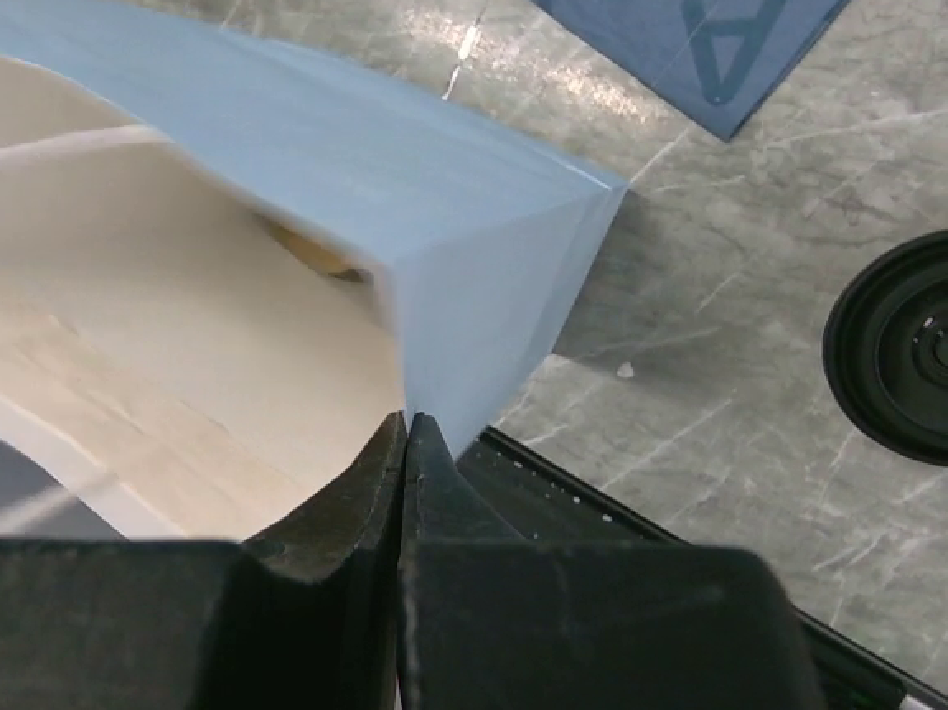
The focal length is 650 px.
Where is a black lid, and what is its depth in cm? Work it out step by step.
Location: (899, 348)
Edge pixels: (884, 254), (884, 445)
Span in pixels = 445 - 254 = 191 px
Physical span ~ 7.3 cm
Depth = focal length * physical span / span in pixels = 650 * 7.3 / 191 = 24.8 cm
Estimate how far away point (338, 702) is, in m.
0.063
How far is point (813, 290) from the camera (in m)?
0.333
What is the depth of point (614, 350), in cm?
37.8
